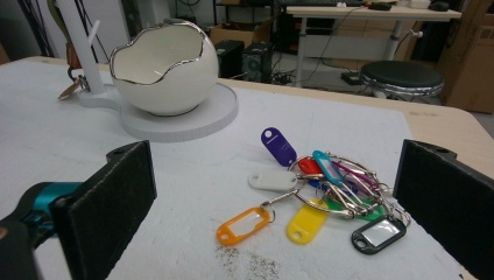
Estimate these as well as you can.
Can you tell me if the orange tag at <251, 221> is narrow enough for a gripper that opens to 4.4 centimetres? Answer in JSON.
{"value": true}
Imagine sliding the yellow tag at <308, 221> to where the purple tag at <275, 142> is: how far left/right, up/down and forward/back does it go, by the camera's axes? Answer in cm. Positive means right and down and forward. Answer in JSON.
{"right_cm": -2.1, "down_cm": -6.4, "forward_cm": 5.5}
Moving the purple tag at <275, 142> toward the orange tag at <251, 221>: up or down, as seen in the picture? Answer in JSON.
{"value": "down"}
